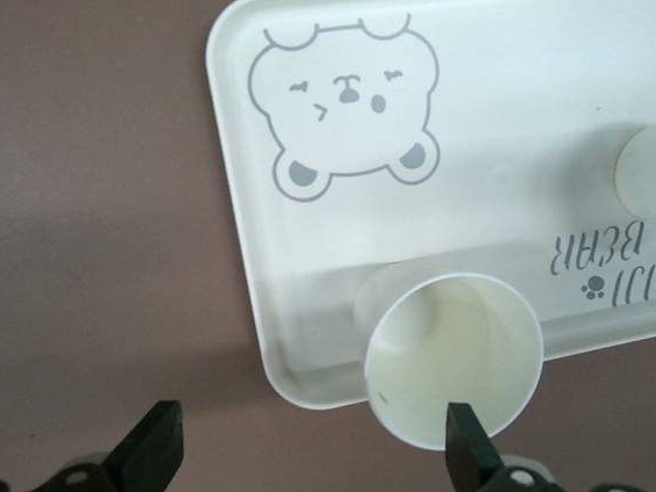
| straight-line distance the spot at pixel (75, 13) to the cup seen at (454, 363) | 262 mm |
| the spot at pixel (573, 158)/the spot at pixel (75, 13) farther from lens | the spot at pixel (573, 158) |
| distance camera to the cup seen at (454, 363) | 240 mm |
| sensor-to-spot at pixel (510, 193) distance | 258 mm |
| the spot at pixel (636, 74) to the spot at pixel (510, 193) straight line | 101 mm |
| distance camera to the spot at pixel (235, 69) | 231 mm |
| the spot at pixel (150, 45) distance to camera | 229 mm |
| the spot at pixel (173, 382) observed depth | 252 mm |
